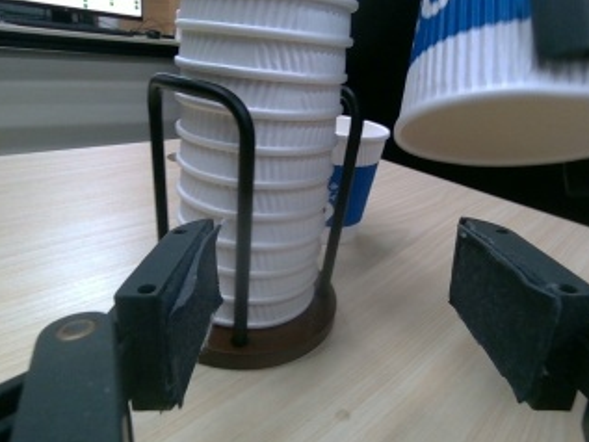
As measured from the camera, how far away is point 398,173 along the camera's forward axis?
1.751ft

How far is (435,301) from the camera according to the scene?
0.266m

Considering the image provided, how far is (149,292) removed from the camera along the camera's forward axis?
2.78 inches

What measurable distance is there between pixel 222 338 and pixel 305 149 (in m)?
0.099

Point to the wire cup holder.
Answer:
(244, 221)

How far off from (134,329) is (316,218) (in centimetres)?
13.7

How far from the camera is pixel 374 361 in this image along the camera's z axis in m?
0.209

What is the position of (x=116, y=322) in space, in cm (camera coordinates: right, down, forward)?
(-3.1, 1.8, 6.9)

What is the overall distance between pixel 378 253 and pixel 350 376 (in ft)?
0.453

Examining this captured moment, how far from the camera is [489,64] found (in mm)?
114

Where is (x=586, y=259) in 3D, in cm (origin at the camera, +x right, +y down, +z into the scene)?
(25.9, 3.4, 35.3)

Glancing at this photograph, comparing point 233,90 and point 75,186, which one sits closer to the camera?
point 233,90

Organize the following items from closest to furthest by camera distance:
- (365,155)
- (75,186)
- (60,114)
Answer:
1. (365,155)
2. (75,186)
3. (60,114)

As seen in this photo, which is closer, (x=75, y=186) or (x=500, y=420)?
(x=500, y=420)

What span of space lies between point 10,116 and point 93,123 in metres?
0.272

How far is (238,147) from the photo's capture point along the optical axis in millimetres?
164

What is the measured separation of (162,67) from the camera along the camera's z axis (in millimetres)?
1660

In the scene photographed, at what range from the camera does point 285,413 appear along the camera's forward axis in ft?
0.573
